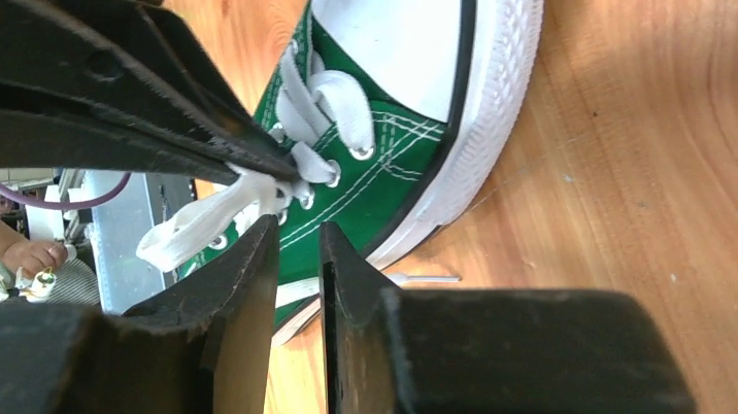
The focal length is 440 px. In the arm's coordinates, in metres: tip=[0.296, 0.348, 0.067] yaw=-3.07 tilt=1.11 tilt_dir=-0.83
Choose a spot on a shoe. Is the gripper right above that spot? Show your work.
Shoe: pixel (394, 97)
Where the gripper would land: (407, 207)
Offset right in the image ≈ 0.028 m, after correcting for the viewing angle (in raw pixels, the point is left of the landing spot)
Offset up in the image ≈ 0.042 m
Image right, in the arm's axes = (cos(yaw), sin(yaw)) = (cos(-3.07), sin(-3.07)) = (-0.997, -0.072)
Image up, in the arm's axes = (-sin(yaw), cos(yaw)) = (0.072, -0.997)
Move = offset right · image right + offset up · image up = 0.028 · (-0.997, -0.072) + 0.042 · (0.072, -0.997) = (-0.025, -0.044) m
Goal = tip + move = (0.296, 0.348) + (-0.025, -0.044) = (0.271, 0.304) m
Length of the move = √((-0.025)² + (-0.044)²) = 0.051 m
Lined up (within 0.02 m)? 0.051 ≥ 0.02, so no
